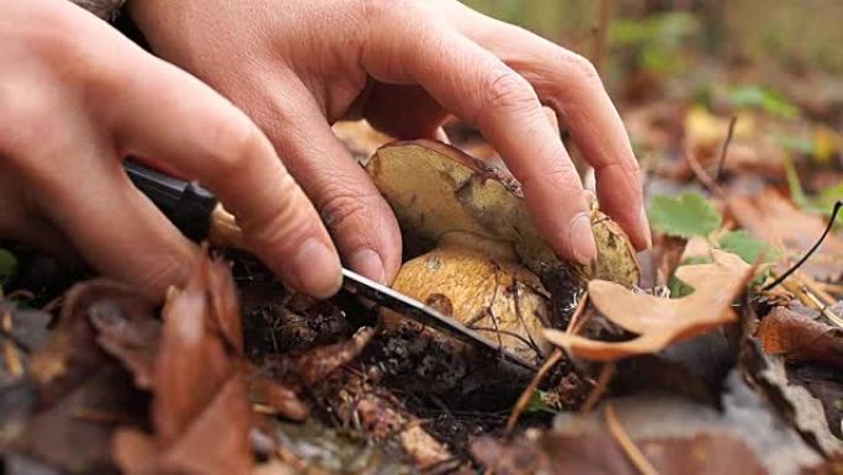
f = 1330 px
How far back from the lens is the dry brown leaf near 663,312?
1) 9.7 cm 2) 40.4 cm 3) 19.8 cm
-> 2
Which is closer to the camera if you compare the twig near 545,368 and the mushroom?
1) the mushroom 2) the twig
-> 2
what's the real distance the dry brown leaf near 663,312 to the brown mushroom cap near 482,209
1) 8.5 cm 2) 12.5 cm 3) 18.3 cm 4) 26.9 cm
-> 1
